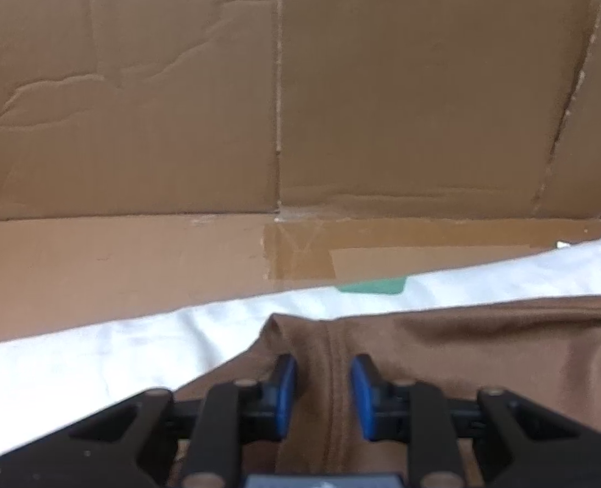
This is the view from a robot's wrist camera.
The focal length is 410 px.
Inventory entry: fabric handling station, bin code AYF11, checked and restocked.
which of the white sheet at [53, 375] and the creased cardboard wall at [273, 73] does the camera see from farther away

The creased cardboard wall

From where this photo was taken, how far away is the spot at [563, 425] (millimetres)? No need to be exact. Spell it out.

Sixty-seven millimetres

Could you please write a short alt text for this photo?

A black gripper with blue fingertips reaches over brown fabric and a white sheet in front of cardboard.

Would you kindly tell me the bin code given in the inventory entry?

AYF11

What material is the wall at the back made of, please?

Creased brown cardboard

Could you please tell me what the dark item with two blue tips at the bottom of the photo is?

A robot gripper

What's the depth to the cardboard floor strip at [108, 276] (millimetres)? No need to be exact. Spell it out.

Two hundred forty millimetres

